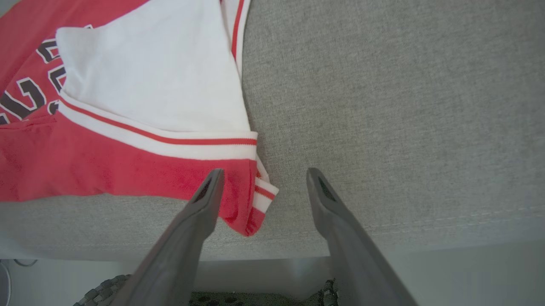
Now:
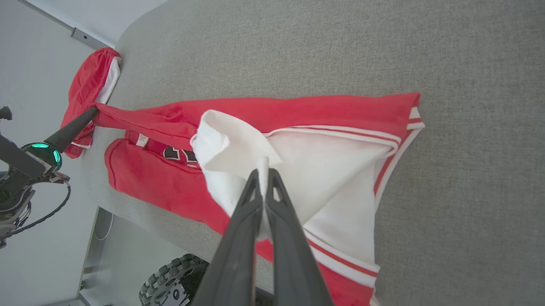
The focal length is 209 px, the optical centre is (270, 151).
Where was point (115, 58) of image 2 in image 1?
out of view
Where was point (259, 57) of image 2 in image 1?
out of view
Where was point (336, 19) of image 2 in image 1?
out of view
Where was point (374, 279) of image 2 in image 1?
[252, 146]
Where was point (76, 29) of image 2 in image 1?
out of view
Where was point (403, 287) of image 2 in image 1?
[296, 154]
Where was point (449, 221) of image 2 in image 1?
[317, 53]
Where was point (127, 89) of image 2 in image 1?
out of view
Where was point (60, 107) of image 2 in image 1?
out of view
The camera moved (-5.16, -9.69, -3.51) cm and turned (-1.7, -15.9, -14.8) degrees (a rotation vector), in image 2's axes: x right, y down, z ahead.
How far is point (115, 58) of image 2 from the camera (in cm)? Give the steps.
In image 1: out of view, so can't triangulate
Estimated depth ≈ 44.6 cm
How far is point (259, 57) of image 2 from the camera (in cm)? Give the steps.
In image 1: out of view, so can't triangulate
Estimated depth ≈ 24.6 cm
